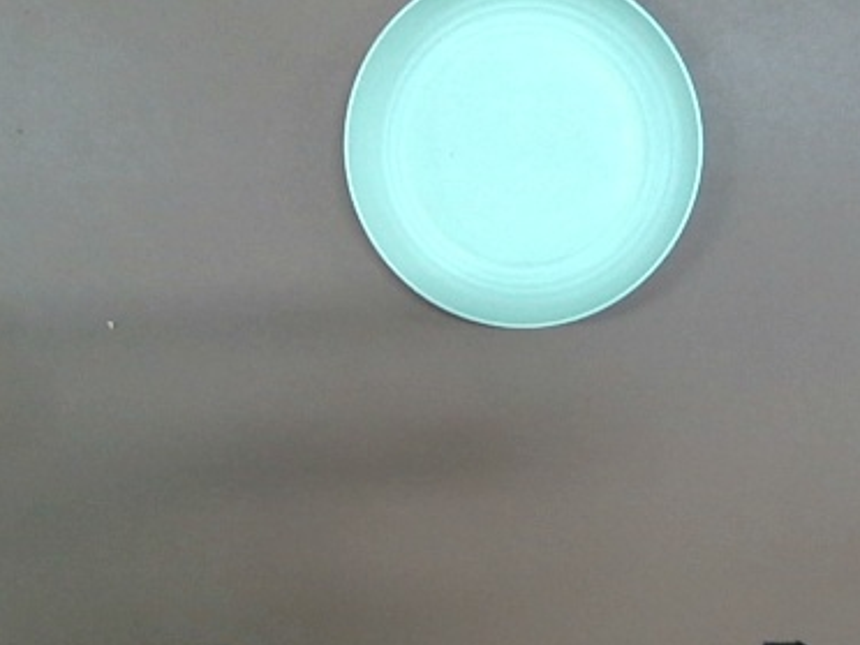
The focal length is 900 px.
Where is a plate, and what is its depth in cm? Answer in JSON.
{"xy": [523, 116], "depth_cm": 57.2}
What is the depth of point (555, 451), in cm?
61.4
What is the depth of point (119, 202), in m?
0.60
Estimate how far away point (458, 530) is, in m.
0.63
